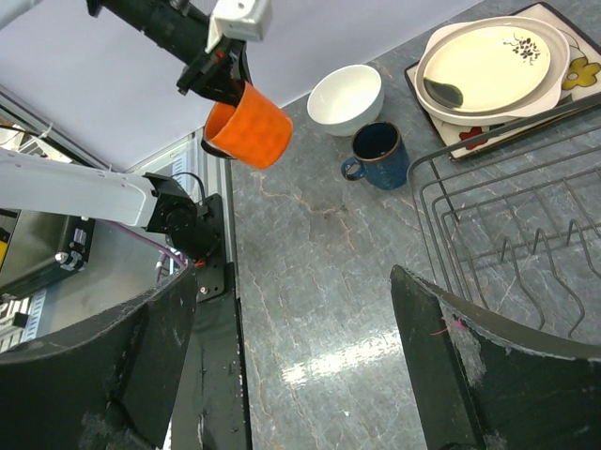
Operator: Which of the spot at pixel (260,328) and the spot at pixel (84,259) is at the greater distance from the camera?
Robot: The spot at pixel (84,259), it's more distant.
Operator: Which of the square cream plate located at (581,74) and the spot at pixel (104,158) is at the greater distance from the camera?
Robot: The spot at pixel (104,158), it's more distant.
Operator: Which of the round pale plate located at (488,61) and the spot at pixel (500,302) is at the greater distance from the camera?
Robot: The round pale plate located at (488,61), it's more distant.
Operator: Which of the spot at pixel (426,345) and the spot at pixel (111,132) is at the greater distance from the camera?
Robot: The spot at pixel (111,132), it's more distant.
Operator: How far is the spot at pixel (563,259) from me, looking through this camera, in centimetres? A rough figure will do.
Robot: I'd say 38 centimeters.
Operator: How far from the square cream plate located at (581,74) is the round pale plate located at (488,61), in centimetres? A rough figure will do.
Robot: Somewhere around 11 centimeters.
